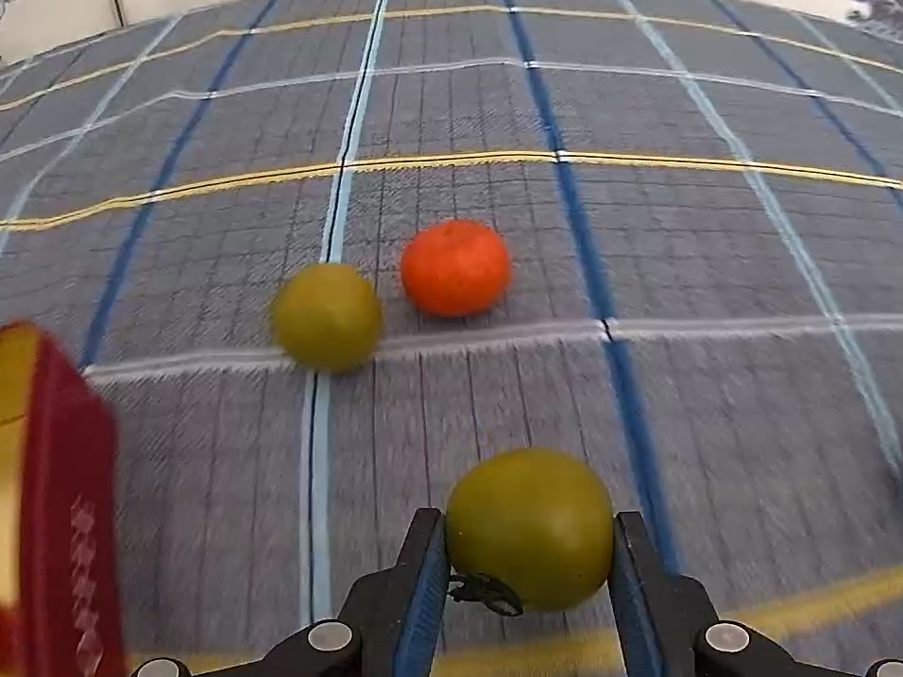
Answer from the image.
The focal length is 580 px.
Q1. Which is the far one, the green fruit at (530, 527) or the orange at (454, 267)?
A1. The orange.

Q2. Is the green fruit at (530, 527)'s width under 5 cm? Write 1 for yes and 0 for no.
A2. 1

Q3. Check whether the orange at (454, 267) measures more than 8 cm from side to side. Write 1 for yes and 0 for no.
A3. 0

